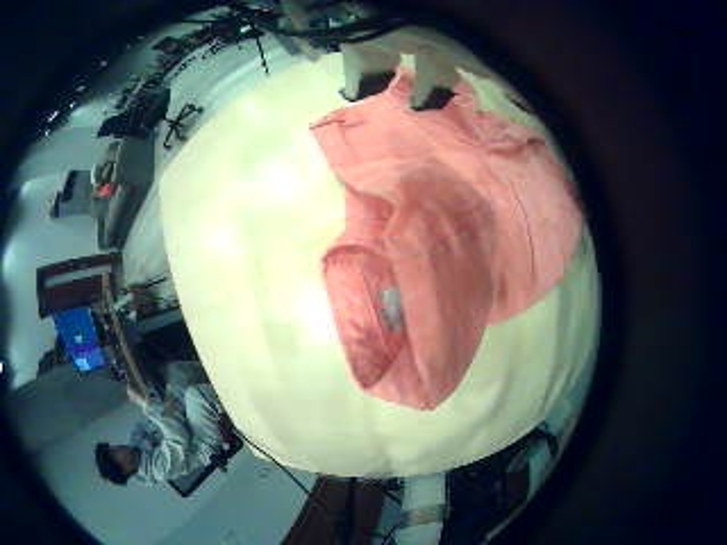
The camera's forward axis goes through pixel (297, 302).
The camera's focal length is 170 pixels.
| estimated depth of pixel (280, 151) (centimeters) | 16.2 |
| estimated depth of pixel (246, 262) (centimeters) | 21.7 |
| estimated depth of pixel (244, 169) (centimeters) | 18.7 |
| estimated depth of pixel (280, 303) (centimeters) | 20.9 |
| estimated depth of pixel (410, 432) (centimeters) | 17.4 |
